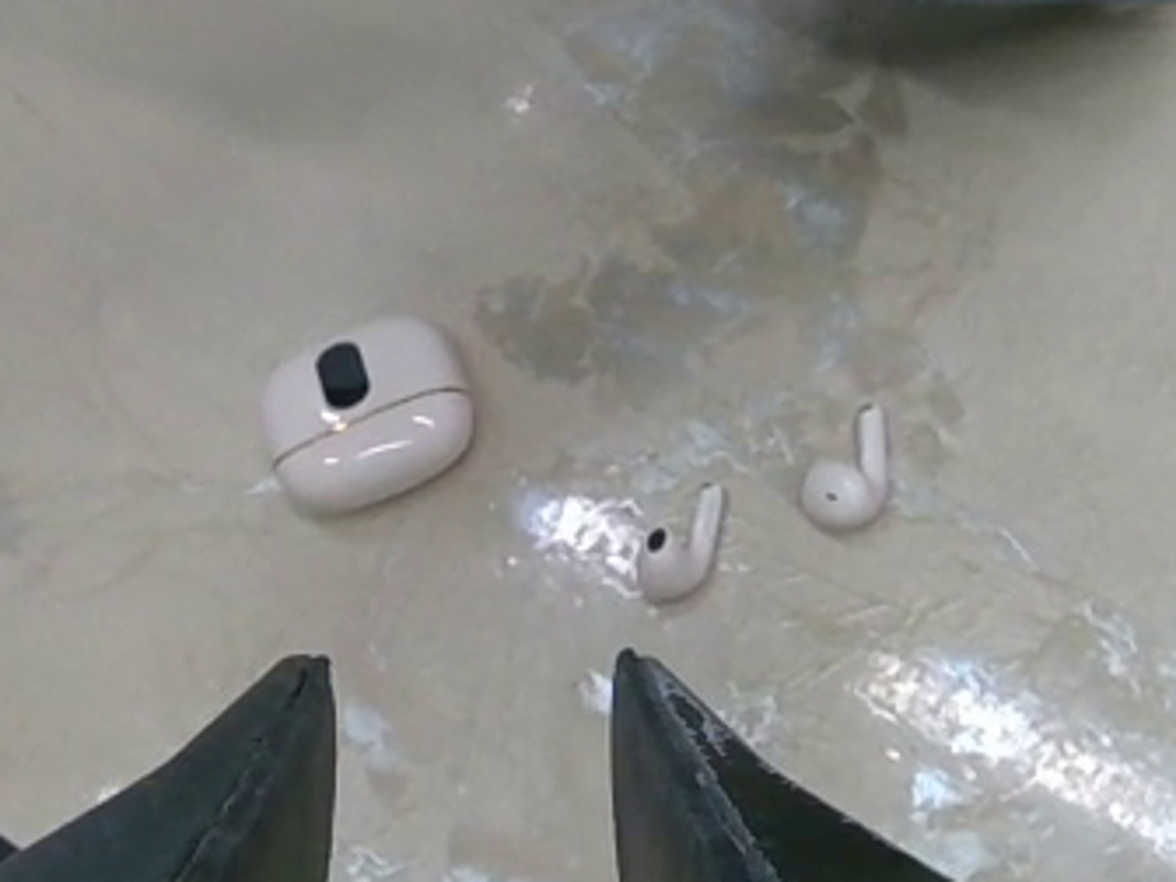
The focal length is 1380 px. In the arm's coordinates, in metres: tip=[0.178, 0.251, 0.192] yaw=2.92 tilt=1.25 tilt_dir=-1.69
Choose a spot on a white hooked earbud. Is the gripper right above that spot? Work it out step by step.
White hooked earbud: at (673, 561)
Spot straight below the gripper: (699, 871)
Offset right in the image ≈ -0.001 m
Offset up in the image ≈ 0.068 m
Image right, in the arm's axes = (cos(yaw), sin(yaw)) = (cos(2.92), sin(2.92)) = (-0.976, 0.220)
Image up, in the arm's axes = (-sin(yaw), cos(yaw)) = (-0.220, -0.976)
Move = offset right × image right + offset up × image up = -0.001 × (-0.976, 0.220) + 0.068 × (-0.220, -0.976) = (-0.014, -0.067) m
Target = tip + move = (0.178, 0.251) + (-0.014, -0.067) = (0.164, 0.184) m
Distance to move = √((-0.014)² + (-0.067)²) = 0.068 m
Lined up (within 0.02 m)? 0.068 ≥ 0.02, so no
